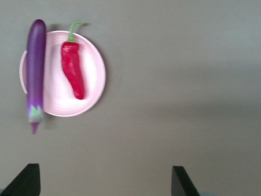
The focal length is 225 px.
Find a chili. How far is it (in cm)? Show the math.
Position in the image: (73, 72)
Endpoints: (68, 37), (76, 97)
Size in the image = sqrt((76 - 68)^2 + (97 - 37)^2) = 61 px
Actual size: about 13.6 cm
Distance = focal length * actual size / size in the image = 225 * 13.6 / 61 = 50.2 cm
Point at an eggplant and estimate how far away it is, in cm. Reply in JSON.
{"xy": [36, 72], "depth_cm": 47.8}
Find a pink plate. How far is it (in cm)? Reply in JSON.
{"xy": [92, 68], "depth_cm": 52.3}
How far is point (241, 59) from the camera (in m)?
0.511
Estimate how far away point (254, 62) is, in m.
0.510
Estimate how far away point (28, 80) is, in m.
0.483
